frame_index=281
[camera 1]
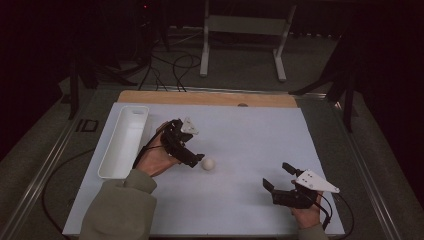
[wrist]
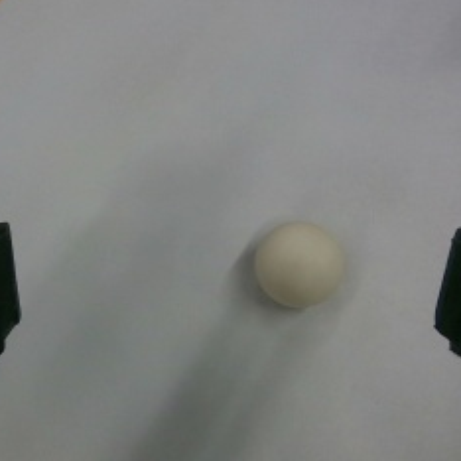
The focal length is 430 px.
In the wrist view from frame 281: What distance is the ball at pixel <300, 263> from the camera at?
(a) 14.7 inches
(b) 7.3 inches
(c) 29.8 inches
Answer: b
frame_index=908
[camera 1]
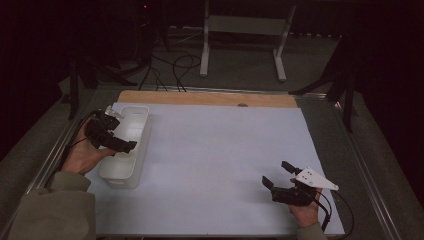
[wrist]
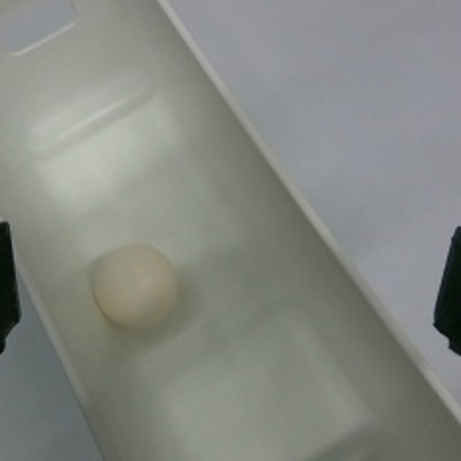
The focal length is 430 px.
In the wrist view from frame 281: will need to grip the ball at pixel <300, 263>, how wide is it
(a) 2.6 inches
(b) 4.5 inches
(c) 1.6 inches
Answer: c
